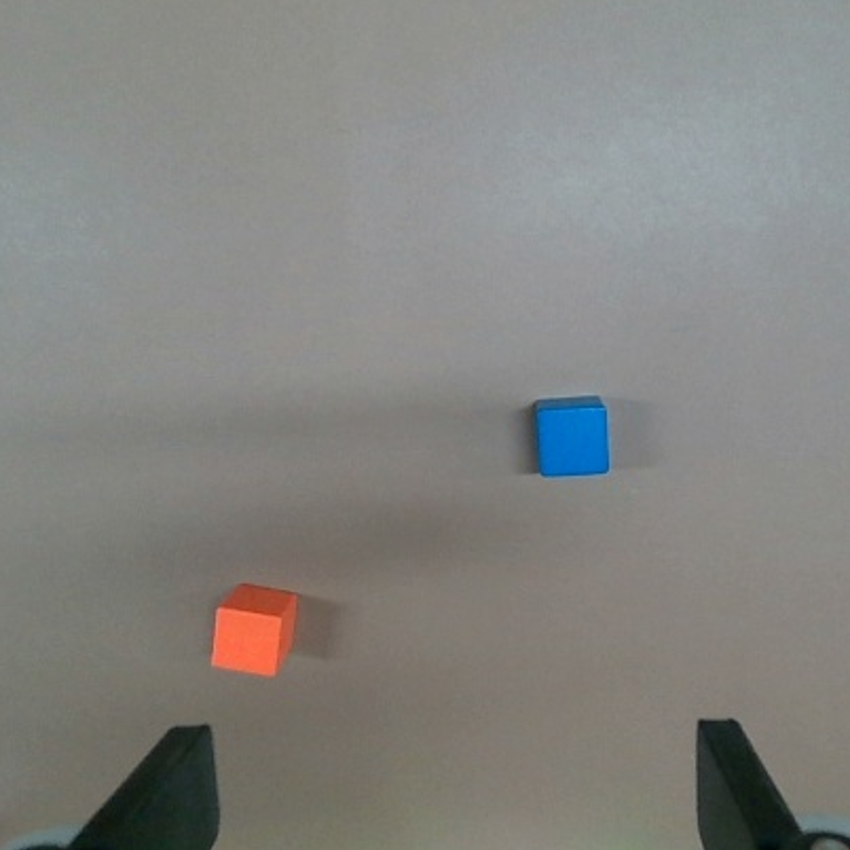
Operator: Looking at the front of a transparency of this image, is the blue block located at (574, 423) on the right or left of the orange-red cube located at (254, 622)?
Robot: right
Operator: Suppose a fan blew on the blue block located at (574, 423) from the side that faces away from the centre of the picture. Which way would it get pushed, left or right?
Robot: left
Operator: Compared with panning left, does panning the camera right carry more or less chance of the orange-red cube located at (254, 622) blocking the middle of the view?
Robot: less
